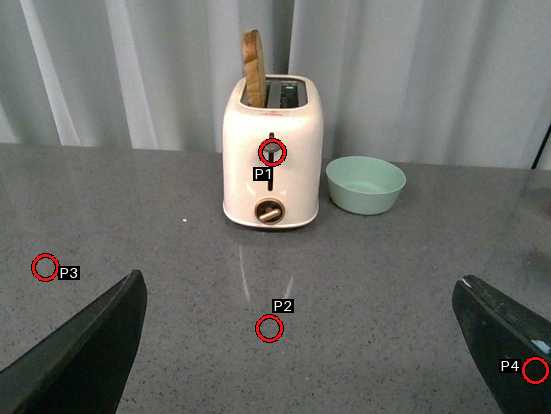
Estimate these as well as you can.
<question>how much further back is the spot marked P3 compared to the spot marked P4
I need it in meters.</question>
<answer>0.388</answer>
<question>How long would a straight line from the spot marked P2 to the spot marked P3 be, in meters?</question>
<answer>0.290</answer>
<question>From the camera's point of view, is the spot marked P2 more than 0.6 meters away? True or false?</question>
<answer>false</answer>
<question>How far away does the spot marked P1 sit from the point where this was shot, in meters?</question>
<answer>0.456</answer>
